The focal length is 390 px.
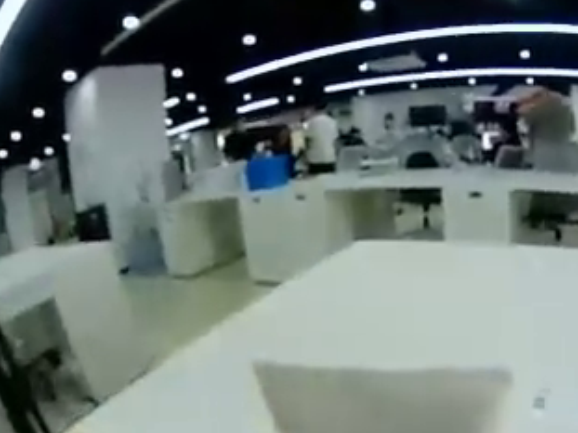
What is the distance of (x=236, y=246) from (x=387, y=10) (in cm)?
307.1

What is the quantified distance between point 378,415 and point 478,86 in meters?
5.55

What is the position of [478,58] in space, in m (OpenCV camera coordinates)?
(2.469, -2.389, 4.772)

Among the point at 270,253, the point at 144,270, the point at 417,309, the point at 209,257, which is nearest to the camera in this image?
the point at 417,309

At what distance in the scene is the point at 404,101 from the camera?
16.635 ft

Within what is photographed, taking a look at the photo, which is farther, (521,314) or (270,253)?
(270,253)

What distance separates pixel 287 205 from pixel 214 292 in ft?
3.22

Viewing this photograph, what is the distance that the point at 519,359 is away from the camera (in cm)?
35.1

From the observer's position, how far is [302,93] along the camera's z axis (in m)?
5.67

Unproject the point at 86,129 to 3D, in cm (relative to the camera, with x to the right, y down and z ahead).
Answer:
(-232.9, -107.3, 391.9)

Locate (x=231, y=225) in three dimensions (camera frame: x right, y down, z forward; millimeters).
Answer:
(-576, 77, 3873)

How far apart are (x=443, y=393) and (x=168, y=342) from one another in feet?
8.18

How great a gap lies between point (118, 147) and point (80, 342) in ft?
9.70

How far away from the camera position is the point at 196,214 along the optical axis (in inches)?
143.09

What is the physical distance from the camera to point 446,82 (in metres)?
4.95

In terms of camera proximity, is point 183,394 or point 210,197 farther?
point 210,197

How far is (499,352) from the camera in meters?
0.38

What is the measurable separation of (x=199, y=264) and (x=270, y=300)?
122.81 inches

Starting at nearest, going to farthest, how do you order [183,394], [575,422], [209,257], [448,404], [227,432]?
1. [448,404]
2. [575,422]
3. [227,432]
4. [183,394]
5. [209,257]

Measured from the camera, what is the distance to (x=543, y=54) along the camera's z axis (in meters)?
4.26

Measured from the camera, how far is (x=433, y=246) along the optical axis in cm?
86.1

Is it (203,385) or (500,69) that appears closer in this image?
(203,385)

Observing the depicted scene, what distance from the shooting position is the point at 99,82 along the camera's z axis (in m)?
3.94
